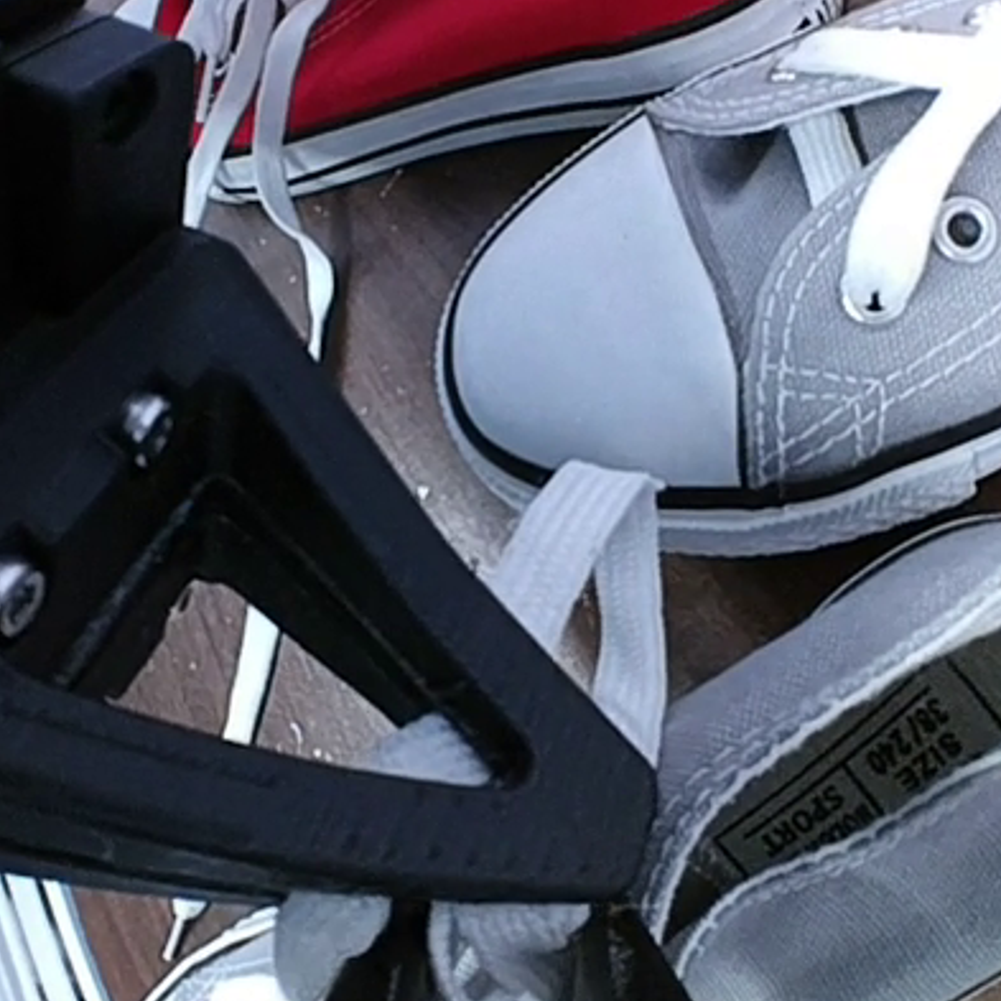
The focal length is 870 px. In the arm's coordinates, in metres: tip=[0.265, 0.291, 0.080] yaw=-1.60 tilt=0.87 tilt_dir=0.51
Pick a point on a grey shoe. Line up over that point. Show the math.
Grey shoe: at (928, 780)
Where the gripper would land: (505, 926)
Offset right in the image ≈ 0.046 m
Offset up in the image ≈ 0.012 m
Image right, in the arm's axes = (cos(yaw), sin(yaw)) = (cos(-1.60), sin(-1.60)) = (-0.029, -1.000)
Image up, in the arm's axes = (-sin(yaw), cos(yaw)) = (1.000, -0.029)
Move = offset right × image right + offset up × image up = 0.046 × (-0.029, -1.000) + 0.012 × (1.000, -0.029) = (0.011, -0.046) m
New position = tip + move = (0.265, 0.291) + (0.011, -0.046) = (0.276, 0.245) m
Distance to move = √(0.011² + (-0.046)²) = 0.047 m
Lined up to begin with (within 0.02 m)? 0.047 ≥ 0.02, so no
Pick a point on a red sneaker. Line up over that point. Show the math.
Red sneaker: at (408, 8)
Where the gripper would land: (505, 926)
Offset right in the image ≈ -0.037 m
Offset up in the image ≈ 0.183 m
Image right, in the arm's axes = (cos(yaw), sin(yaw)) = (cos(-1.60), sin(-1.60)) = (-0.029, -1.000)
Image up, in the arm's axes = (-sin(yaw), cos(yaw)) = (1.000, -0.029)
Move = offset right × image right + offset up × image up = -0.037 × (-0.029, -1.000) + 0.183 × (1.000, -0.029) = (0.184, 0.032) m
New position = tip + move = (0.265, 0.291) + (0.184, 0.032) = (0.449, 0.323) m
Distance to move = √(0.184² + 0.032²) = 0.187 m
Lined up to begin with (within 0.02 m)? 0.187 ≥ 0.02, so no
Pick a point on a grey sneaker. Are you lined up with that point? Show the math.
Grey sneaker: at (862, 263)
Where the gripper would land: (505, 926)
Offset right in the image ≈ 0.048 m
Offset up in the image ≈ 0.079 m
Image right, in the arm's axes = (cos(yaw), sin(yaw)) = (cos(-1.60), sin(-1.60)) = (-0.029, -1.000)
Image up, in the arm's axes = (-sin(yaw), cos(yaw)) = (1.000, -0.029)
Move = offset right × image right + offset up × image up = 0.048 × (-0.029, -1.000) + 0.079 × (1.000, -0.029) = (0.078, -0.050) m
New position = tip + move = (0.265, 0.291) + (0.078, -0.050) = (0.343, 0.241) m
Distance to move = √(0.078² + (-0.050)²) = 0.093 m
Lined up (within 0.02 m)? 0.093 ≥ 0.02, so no
